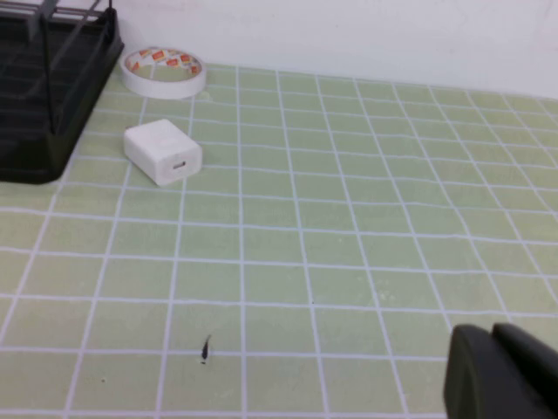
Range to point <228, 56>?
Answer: 0.636 m
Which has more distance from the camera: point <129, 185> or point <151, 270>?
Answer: Point <129, 185>
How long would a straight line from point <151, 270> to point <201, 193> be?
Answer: 0.095 m
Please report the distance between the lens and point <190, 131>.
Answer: 0.513 m
